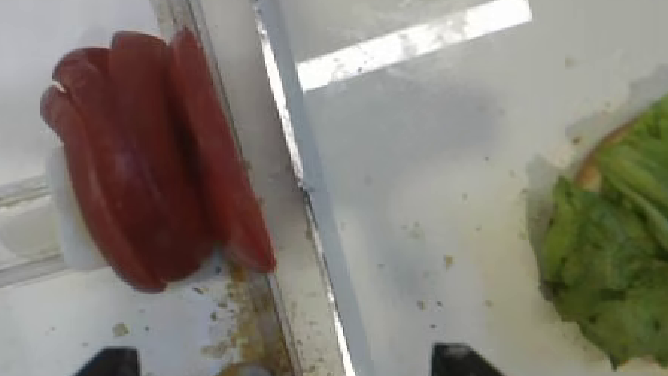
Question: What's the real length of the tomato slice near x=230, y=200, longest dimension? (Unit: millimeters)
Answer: Approximately 74 mm.

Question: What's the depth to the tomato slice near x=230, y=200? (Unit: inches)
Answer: Around 8.4 in.

